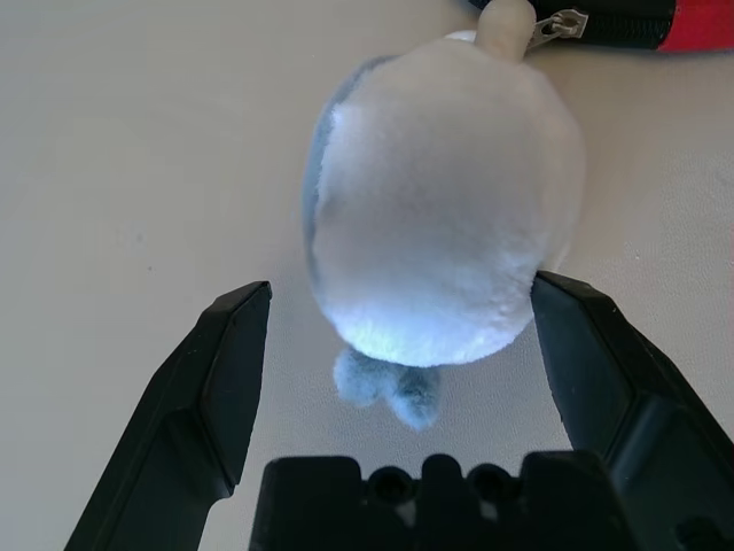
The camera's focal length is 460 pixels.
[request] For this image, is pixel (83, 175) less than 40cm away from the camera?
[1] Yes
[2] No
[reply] 1
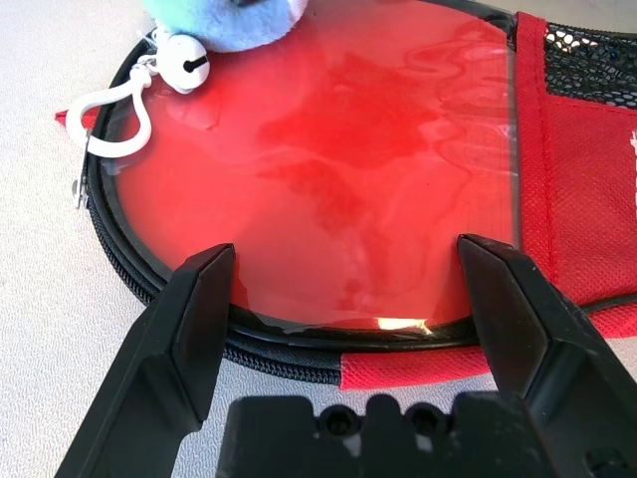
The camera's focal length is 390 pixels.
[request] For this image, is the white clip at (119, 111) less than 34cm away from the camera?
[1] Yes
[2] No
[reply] 1
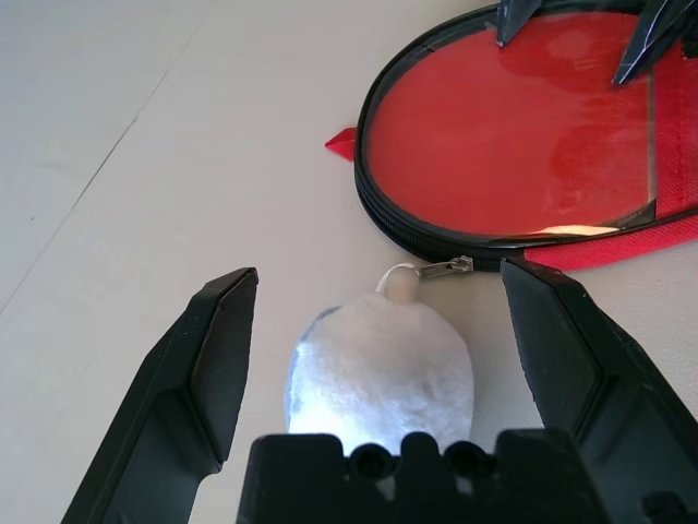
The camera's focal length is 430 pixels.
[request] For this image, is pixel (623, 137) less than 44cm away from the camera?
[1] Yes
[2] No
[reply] 1
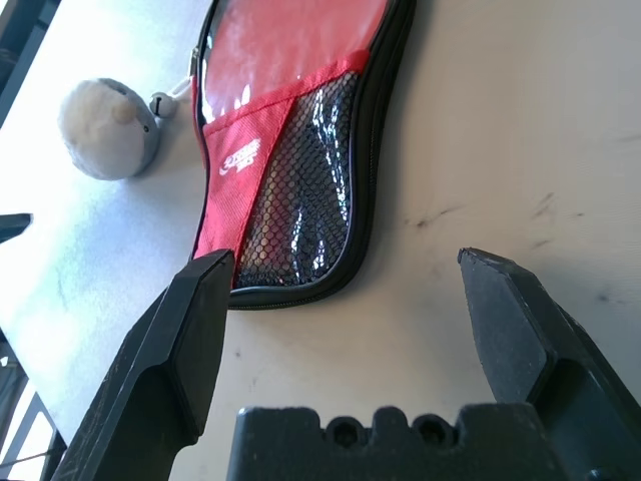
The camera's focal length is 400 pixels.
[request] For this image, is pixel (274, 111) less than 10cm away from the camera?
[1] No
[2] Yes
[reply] 1
